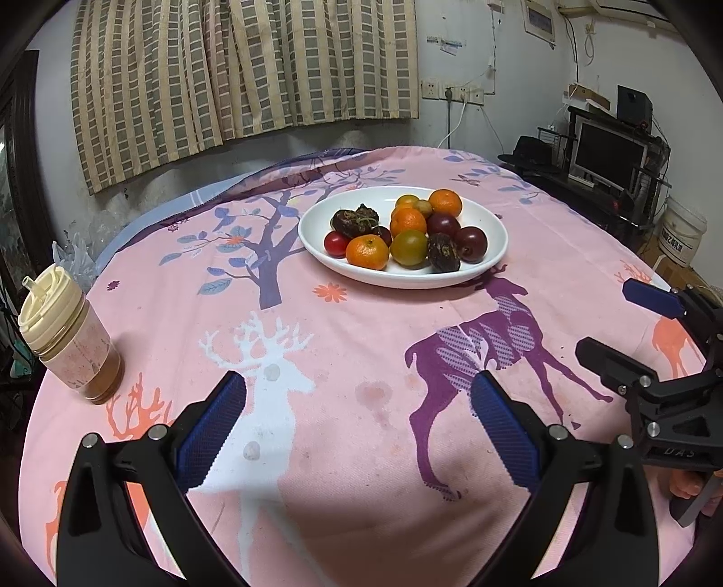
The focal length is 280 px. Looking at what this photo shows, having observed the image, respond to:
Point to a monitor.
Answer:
(608, 156)

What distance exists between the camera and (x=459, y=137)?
3.578 ft

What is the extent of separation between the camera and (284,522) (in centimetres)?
11.8

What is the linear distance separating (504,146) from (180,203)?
1437mm

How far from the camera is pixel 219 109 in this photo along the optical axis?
0.70m

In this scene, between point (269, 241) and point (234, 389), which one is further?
point (269, 241)

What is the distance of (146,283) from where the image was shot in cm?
30.3

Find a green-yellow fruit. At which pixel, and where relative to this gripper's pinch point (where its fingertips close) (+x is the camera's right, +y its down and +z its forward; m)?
(408, 247), offset (0.051, -0.085, 0.142)

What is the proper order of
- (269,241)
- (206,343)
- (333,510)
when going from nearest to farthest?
(333,510) < (206,343) < (269,241)

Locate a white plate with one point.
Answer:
(493, 251)

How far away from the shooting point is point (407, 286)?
9.65 inches

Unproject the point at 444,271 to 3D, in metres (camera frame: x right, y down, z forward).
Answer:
(0.084, -0.026, 0.261)

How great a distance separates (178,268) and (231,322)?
0.529 ft

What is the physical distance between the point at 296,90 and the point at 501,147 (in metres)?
1.02

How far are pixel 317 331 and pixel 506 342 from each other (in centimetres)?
16.4

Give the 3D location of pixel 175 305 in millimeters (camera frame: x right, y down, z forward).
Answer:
(-208, 9, 269)

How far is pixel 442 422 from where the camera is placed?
0.17 metres

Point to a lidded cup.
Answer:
(68, 334)

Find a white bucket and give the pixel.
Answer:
(683,235)

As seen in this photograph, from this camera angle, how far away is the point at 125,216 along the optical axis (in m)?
0.89

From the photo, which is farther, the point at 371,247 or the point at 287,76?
the point at 287,76

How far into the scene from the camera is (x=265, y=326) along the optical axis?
0.794ft

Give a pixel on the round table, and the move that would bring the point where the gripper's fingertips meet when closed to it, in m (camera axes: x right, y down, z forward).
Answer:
(316,352), offset (-0.032, 0.010, 0.087)
